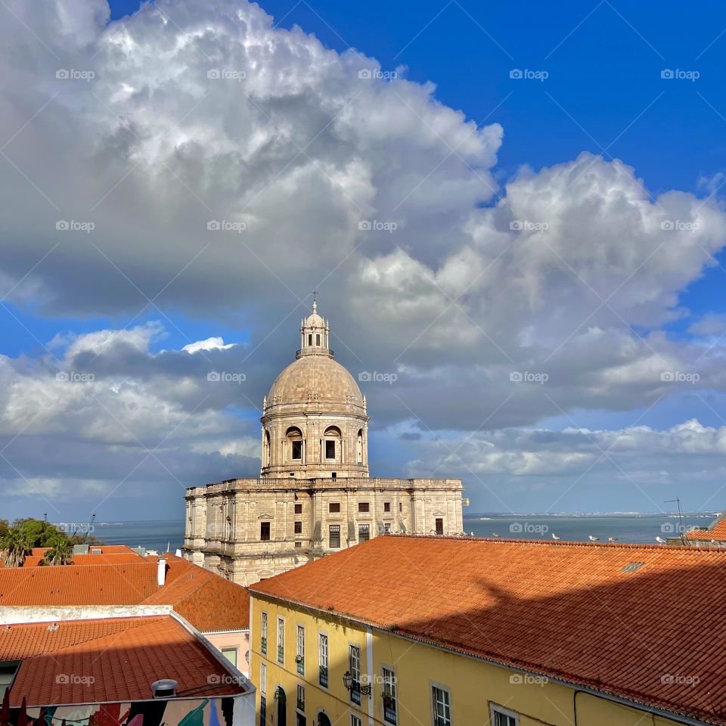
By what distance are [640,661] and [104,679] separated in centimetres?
1322

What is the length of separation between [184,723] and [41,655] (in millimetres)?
8080

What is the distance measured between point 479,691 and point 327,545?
45.6m

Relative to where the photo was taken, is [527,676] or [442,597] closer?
[527,676]

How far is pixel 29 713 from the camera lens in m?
15.2

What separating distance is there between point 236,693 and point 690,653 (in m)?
9.74

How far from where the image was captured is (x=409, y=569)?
2469cm

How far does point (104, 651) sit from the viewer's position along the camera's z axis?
20484 mm

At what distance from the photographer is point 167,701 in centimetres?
1492

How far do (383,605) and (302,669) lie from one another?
220 inches

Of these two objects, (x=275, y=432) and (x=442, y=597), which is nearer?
(x=442, y=597)

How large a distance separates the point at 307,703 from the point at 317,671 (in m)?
1.52

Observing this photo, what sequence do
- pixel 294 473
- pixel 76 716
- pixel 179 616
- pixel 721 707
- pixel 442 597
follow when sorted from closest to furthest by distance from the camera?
pixel 721 707, pixel 76 716, pixel 442 597, pixel 179 616, pixel 294 473

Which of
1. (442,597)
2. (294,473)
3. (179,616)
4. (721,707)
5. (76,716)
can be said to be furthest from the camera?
(294,473)

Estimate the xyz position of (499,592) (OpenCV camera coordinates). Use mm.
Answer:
(3996, 6720, 19438)

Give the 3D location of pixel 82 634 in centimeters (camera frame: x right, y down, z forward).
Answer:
(-981, 947, 2319)

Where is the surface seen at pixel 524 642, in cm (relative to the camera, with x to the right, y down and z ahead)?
(387, 670, 1591)

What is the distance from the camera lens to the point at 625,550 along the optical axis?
19094 millimetres

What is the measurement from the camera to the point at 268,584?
102 ft

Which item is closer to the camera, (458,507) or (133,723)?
(133,723)

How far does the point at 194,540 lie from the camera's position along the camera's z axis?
71375 mm

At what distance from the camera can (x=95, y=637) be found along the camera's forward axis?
22.5 meters

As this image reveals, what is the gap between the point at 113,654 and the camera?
65.7 feet
